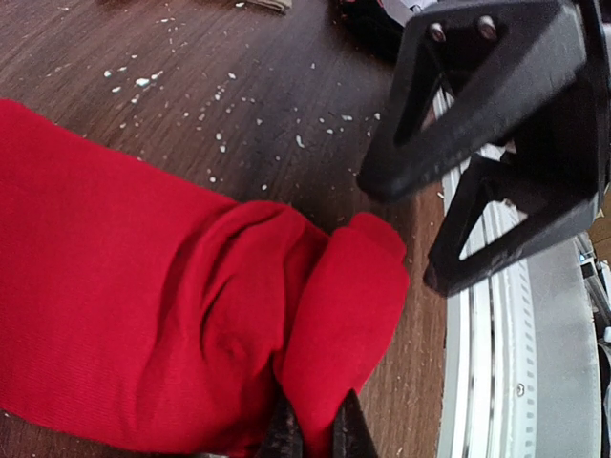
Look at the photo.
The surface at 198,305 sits 8.3 cm from the camera.
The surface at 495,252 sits 10.7 cm from the camera.
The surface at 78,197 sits 7.2 cm from the camera.
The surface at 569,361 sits 28.5 cm from the camera.
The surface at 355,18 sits 22.5 cm from the camera.
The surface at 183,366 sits 7.3 cm from the camera.
